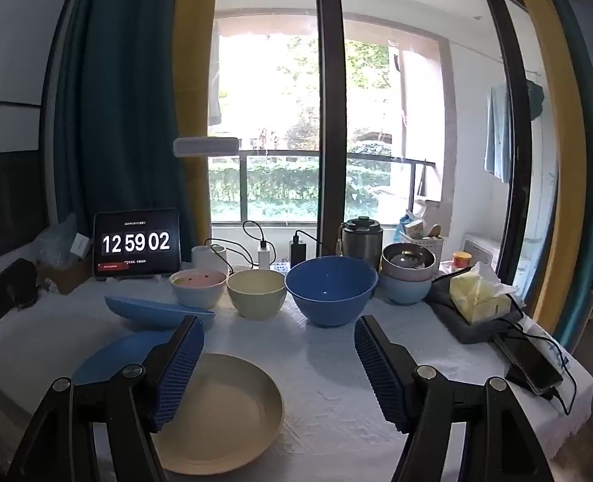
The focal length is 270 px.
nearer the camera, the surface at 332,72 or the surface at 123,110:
The surface at 123,110.
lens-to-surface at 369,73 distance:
1.94m.
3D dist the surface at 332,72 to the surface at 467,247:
2.23m.
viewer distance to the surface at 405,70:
1.90m.
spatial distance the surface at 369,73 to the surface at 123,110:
2.10m.
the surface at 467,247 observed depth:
2.19m.
